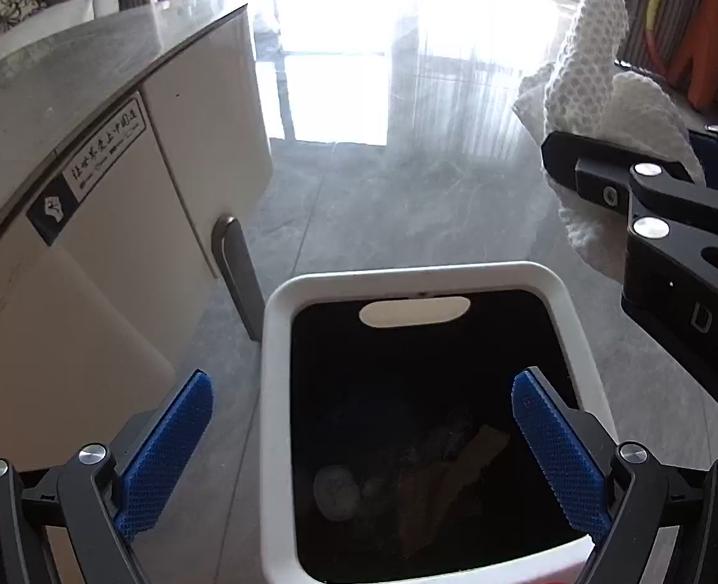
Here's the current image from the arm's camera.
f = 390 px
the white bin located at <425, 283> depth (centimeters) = 24.5
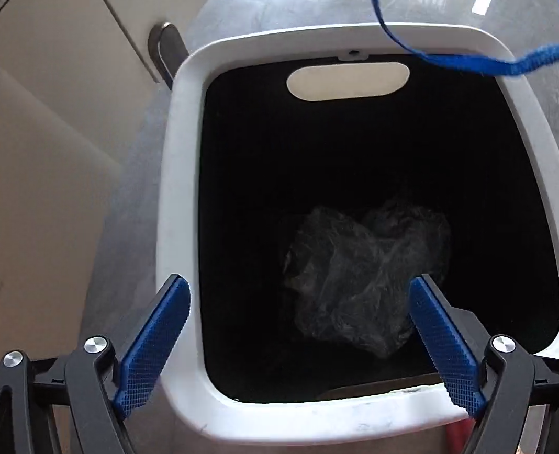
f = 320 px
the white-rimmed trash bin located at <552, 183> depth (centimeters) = 10.8
